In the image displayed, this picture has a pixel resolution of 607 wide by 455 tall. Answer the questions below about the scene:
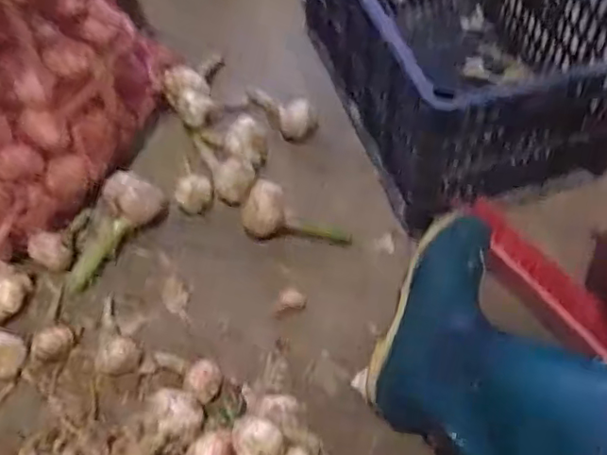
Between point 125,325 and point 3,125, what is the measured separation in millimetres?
245

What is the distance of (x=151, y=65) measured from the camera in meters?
0.800

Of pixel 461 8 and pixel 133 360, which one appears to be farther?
pixel 461 8

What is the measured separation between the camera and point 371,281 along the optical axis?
66.5 cm

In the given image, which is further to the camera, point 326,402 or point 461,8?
point 461,8

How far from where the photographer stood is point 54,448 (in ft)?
1.934

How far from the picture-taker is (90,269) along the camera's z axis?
68.8 cm

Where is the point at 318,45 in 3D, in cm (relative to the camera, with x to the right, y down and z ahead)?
(2.5, -27.5, 87.3)

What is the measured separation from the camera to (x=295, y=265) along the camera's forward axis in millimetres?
684

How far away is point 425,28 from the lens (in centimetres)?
84.2

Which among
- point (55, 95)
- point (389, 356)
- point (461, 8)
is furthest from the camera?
point (461, 8)

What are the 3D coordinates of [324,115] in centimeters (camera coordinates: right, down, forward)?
(2.9, -14.6, 75.6)

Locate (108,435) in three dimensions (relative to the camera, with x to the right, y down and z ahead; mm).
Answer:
(-191, 206, 593)

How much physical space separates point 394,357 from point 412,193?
0.616 feet

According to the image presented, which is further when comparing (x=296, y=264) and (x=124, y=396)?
(x=296, y=264)

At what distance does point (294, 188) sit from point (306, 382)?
10.48 inches

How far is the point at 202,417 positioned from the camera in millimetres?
585

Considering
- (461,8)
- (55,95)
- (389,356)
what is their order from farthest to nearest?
1. (461,8)
2. (55,95)
3. (389,356)

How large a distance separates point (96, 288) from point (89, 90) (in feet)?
0.735

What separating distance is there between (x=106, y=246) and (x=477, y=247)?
0.424 meters

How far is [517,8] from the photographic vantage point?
78.2 cm

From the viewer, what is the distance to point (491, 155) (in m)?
0.625

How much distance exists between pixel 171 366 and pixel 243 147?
0.900ft
